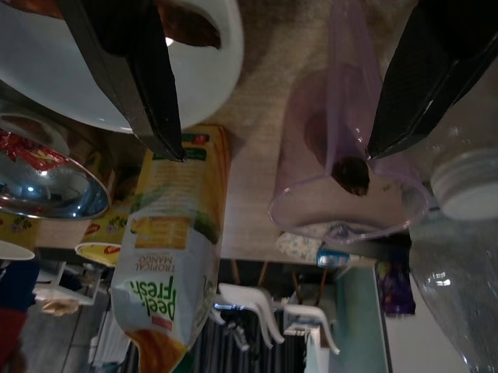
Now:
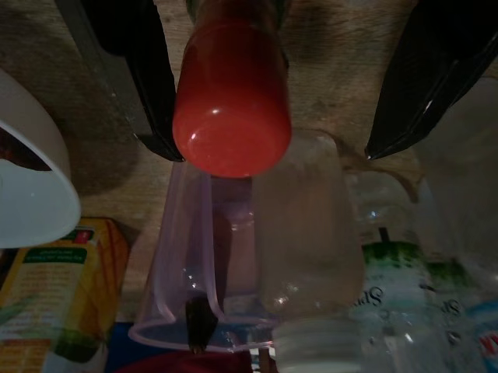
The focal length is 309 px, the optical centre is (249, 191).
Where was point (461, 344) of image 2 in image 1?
out of view
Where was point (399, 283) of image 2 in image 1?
out of view
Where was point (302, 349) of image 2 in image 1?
[474, 178]
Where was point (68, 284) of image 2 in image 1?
[195, 176]
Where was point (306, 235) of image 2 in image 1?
hidden
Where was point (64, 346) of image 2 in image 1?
[199, 225]
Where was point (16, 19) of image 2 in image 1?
out of view
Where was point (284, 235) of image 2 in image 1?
hidden
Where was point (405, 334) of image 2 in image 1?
out of view
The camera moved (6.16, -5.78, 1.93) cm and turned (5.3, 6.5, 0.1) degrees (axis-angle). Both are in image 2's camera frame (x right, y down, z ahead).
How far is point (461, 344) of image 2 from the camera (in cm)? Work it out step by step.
In image 1: out of view, so can't triangulate
Depth ≈ 19.0 cm
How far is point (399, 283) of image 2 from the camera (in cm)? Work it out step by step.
In image 1: out of view, so can't triangulate
Depth ≈ 17.4 cm
